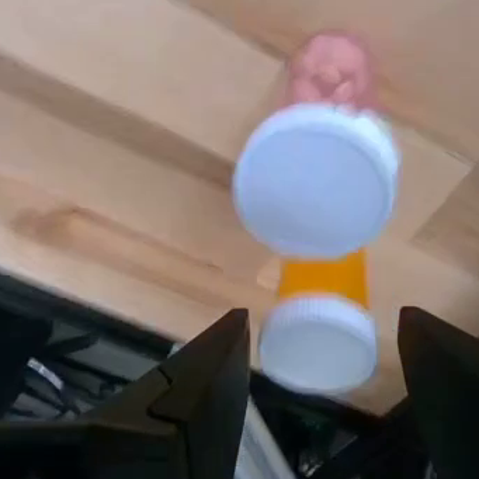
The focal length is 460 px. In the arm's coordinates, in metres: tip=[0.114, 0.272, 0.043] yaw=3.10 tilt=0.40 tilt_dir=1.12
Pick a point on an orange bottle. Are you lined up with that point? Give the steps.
Orange bottle: pixel (320, 316)
Spot straight below the gripper: (332, 324)
Error right in the picture: about -0.003 m
Error up in the picture: about 0.016 m
Picture right, in the arm's axes = (cos(yaw), sin(yaw)) = (cos(3.10), sin(3.10)) = (-0.999, 0.042)
Picture up, in the arm's axes = (-sin(yaw), cos(yaw)) = (-0.042, -0.999)
Move = error right * picture right + error up * picture up = -0.003 * (-0.999, 0.042) + 0.016 * (-0.042, -0.999) = (0.002, -0.016) m
Target = tip + move = (0.114, 0.272) + (0.002, -0.016) = (0.116, 0.256) m
Length of the move = sqrt(0.002^2 + (-0.016)^2) = 0.016 m
Lined up (within 0.02 m)? 0.016 < 0.02, so yes
